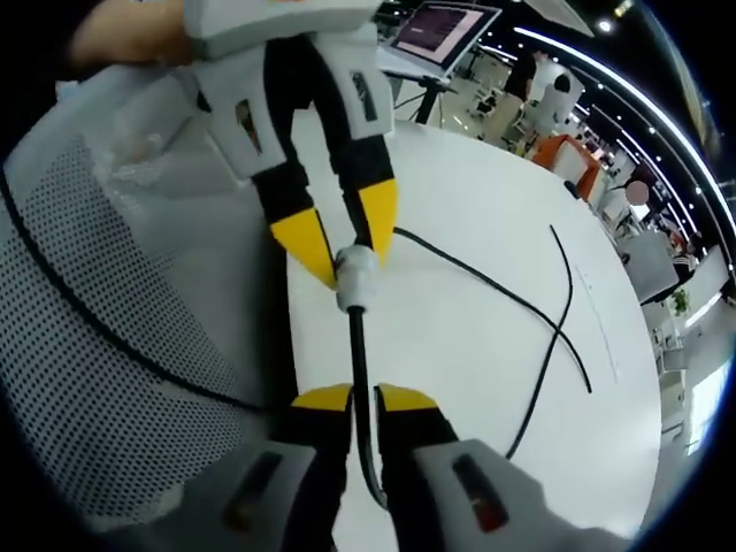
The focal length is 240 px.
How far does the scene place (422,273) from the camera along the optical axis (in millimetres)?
274

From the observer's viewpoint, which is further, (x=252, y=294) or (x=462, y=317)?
(x=462, y=317)

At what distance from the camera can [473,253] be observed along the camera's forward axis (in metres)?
0.315

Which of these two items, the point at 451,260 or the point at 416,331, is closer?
the point at 416,331

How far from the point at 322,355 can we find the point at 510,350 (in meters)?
0.216

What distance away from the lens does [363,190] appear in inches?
4.33

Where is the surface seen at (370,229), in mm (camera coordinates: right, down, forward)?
(1, -24, 121)

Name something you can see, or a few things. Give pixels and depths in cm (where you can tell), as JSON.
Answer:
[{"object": "gland", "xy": [354, 276], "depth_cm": 11.7}, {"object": "cable", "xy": [359, 345]}]

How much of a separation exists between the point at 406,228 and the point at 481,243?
0.400 ft

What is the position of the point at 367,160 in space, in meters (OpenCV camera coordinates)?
(0.000, -0.055, 0.105)

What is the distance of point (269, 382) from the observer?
0.184 m

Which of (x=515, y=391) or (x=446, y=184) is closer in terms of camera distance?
(x=515, y=391)

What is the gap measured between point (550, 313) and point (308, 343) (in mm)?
348

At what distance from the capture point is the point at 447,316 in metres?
0.252

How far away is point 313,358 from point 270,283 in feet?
0.286

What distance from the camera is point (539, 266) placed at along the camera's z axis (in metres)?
0.348

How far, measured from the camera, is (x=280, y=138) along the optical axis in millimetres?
86

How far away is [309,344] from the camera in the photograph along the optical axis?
205mm
